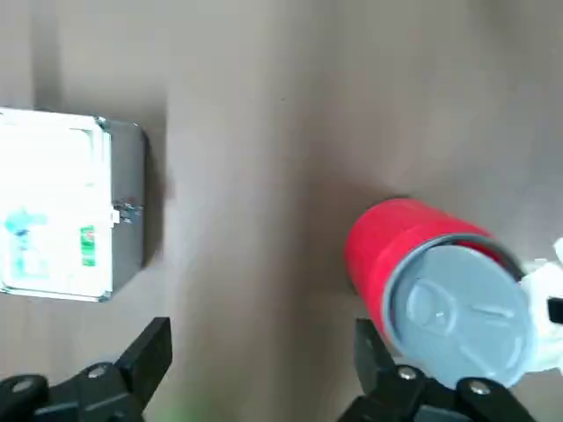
The estimated depth of the point at (55, 173) from the camera is 45.3 cm.
The image puts the point at (516, 103) at a depth of 53.7 cm.
The estimated depth of the point at (100, 146) from the camera is 44.5 cm.
Measured in 3D, the distance from the point at (467, 231) to the point at (516, 103) is 30.5 cm.
The depth of the point at (467, 231) is 37.5 cm.
